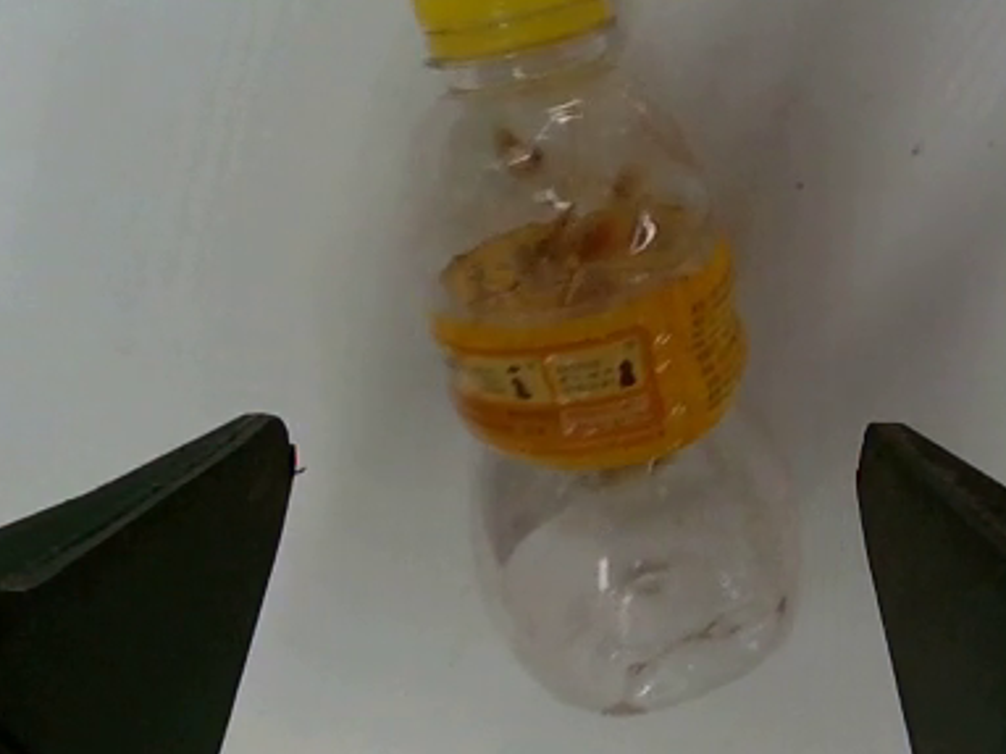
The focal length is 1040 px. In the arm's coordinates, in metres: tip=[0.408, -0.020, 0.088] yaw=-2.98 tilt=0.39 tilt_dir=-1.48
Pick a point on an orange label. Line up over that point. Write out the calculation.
Orange label: pixel (621, 384)
Going straight down, the gripper lands at: (570, 363)
Offset right in the image ≈ 0.008 m
Offset up in the image ≈ -0.004 m
Image right, in the arm's axes = (cos(yaw), sin(yaw)) = (cos(-2.98), sin(-2.98)) = (-0.987, -0.161)
Image up, in the arm's axes = (-sin(yaw), cos(yaw)) = (0.161, -0.987)
Move = offset right × image right + offset up × image up = 0.008 × (-0.987, -0.161) + (-0.004) × (0.161, -0.987) = (-0.009, 0.003) m
Target = tip + move = (0.408, -0.020) + (-0.009, 0.003) = (0.399, -0.017) m
Distance to move = √((-0.009)² + 0.003²) = 0.009 m
Lined up to begin with (within 0.02 m)? 0.009 < 0.02, so yes
